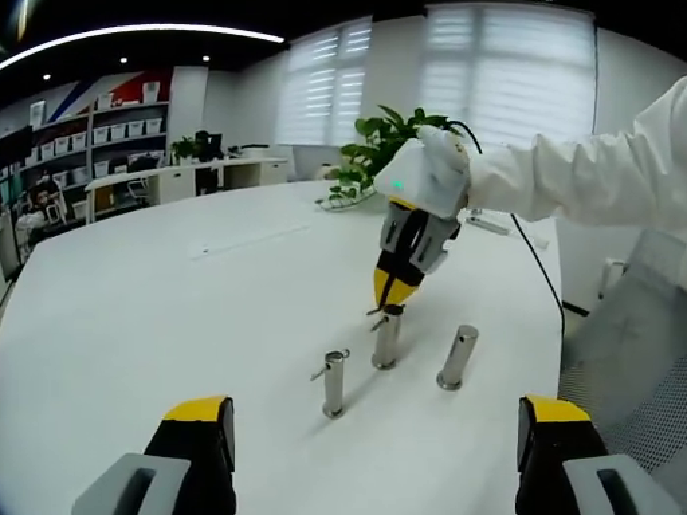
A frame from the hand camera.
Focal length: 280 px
The estimated distance from the spot at (270, 498) to the potted plant located at (380, 138) is 979 mm.
The estimated distance from the spot at (478, 109) to the spot at (305, 504) is 2651 mm.
The estimated distance from the spot at (137, 268) to the spot at (204, 386) is 333 mm.
